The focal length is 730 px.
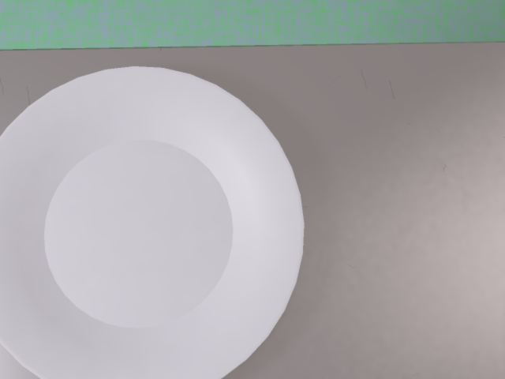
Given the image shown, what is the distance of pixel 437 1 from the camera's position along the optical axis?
161.2cm

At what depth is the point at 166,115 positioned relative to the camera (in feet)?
1.929

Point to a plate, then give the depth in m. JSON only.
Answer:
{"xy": [143, 229], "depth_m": 0.579}

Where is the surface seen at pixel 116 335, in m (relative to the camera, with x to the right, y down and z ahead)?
(-0.104, 0.112, 0.564)

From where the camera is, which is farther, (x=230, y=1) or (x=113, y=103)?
(x=230, y=1)

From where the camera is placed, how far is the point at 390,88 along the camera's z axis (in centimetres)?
60.1

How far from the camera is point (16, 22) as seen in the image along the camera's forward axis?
161.2 centimetres

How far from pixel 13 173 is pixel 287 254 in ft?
0.733

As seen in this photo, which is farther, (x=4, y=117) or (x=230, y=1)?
(x=230, y=1)

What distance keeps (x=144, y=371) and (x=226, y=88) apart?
233 mm

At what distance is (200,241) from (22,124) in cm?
16.7

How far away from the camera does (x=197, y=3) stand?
161.6 cm

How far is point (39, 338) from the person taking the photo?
0.554m

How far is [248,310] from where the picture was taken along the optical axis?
55.7 centimetres

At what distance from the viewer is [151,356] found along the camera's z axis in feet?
1.824

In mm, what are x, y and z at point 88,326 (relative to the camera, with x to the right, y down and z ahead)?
(-126, 105, 565)

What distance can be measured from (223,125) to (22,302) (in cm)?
20.6

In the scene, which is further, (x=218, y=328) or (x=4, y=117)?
(x=4, y=117)
